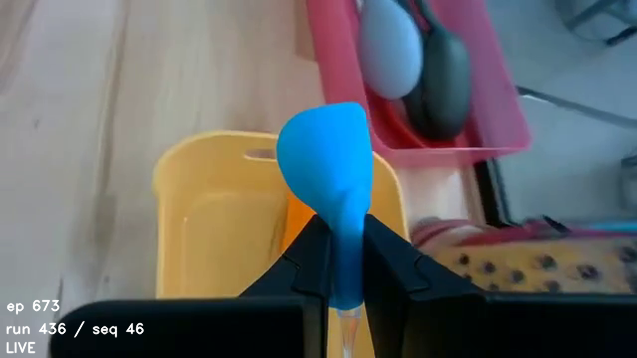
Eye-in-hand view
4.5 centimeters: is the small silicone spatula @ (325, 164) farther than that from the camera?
Yes

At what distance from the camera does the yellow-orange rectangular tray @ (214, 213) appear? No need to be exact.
23 centimeters

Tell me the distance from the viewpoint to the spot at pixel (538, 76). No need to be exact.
208 centimeters

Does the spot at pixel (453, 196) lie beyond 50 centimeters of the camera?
No

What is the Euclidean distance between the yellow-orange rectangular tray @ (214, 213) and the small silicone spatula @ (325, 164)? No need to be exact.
16 centimeters

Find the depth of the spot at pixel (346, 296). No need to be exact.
9 centimeters

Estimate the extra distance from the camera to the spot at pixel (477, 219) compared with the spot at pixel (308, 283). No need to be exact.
28 centimeters

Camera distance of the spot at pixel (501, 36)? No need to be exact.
204 centimeters

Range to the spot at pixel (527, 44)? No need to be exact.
214 centimeters

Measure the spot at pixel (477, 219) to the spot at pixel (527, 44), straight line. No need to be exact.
238 centimeters

